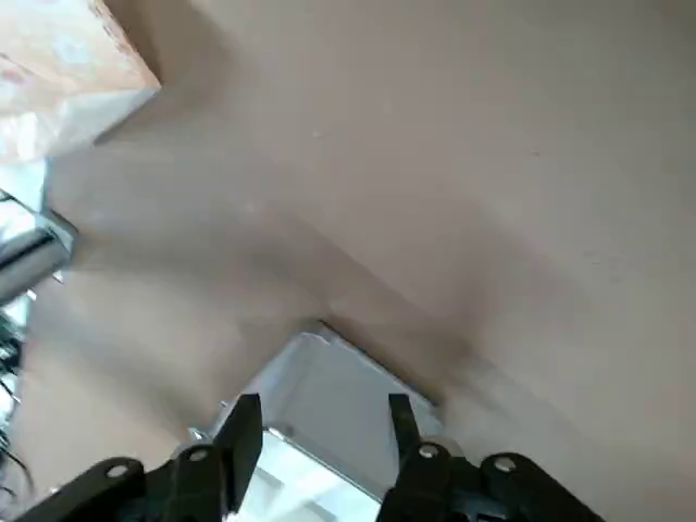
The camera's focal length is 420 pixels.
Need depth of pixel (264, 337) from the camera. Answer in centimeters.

approx. 42.6 cm

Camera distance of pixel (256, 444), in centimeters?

approx. 14.4 cm

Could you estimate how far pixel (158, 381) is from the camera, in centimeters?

approx. 52.9 cm

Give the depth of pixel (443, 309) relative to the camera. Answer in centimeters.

approx. 34.7 cm

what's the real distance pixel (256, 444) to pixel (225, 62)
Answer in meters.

approx. 0.248 m

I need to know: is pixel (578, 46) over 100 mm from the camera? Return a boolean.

true

